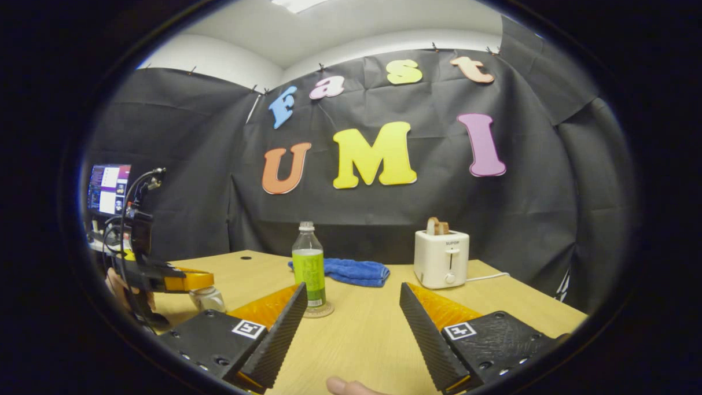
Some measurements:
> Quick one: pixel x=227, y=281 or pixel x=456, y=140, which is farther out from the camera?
pixel x=456, y=140
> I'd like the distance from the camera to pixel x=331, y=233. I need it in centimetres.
78.6
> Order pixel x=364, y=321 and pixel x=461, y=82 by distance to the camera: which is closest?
pixel x=364, y=321
